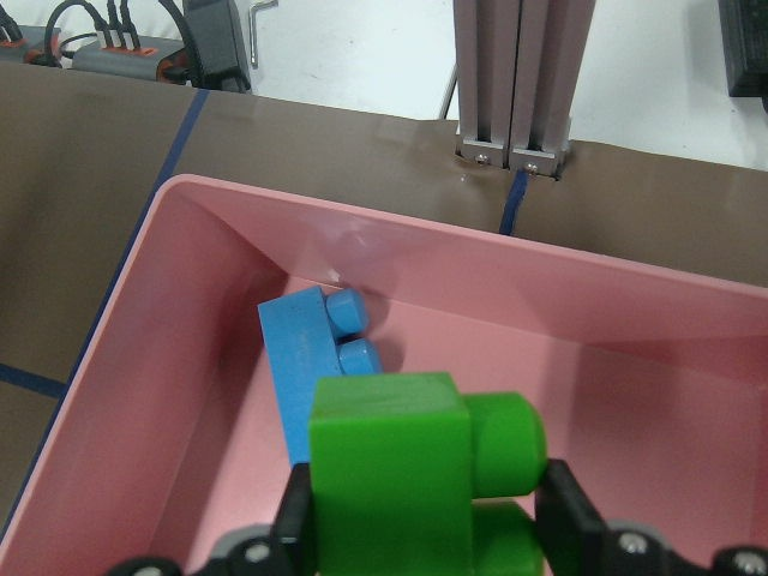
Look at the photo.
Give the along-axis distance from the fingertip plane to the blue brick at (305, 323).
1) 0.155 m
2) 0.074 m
1)
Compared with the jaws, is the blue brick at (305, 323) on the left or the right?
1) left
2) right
1)
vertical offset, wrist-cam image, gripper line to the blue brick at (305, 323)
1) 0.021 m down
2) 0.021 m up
2)
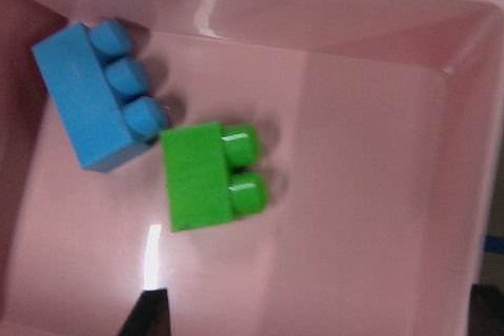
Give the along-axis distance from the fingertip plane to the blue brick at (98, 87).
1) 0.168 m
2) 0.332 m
1)
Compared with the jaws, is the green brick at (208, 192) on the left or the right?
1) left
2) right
1)
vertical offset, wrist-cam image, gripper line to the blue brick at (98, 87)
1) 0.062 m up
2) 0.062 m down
1)
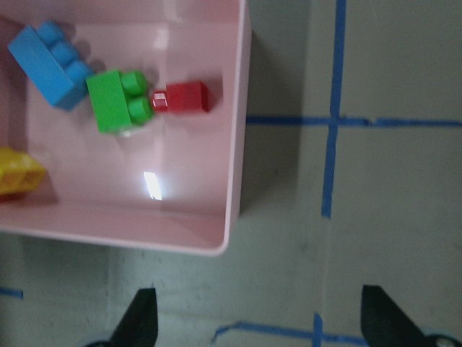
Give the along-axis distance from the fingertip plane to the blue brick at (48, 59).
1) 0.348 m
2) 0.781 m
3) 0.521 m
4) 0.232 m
4)
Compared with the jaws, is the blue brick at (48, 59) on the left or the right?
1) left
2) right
1)
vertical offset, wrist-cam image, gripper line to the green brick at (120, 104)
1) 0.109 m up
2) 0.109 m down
1)
